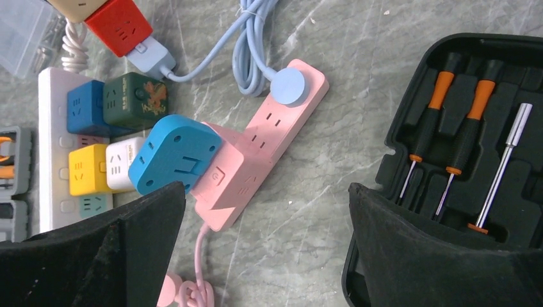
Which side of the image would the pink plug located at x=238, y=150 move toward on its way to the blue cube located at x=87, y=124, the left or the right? Left
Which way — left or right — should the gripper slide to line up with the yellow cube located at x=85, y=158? Left
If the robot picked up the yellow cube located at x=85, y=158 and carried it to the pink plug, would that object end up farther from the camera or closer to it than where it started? Closer
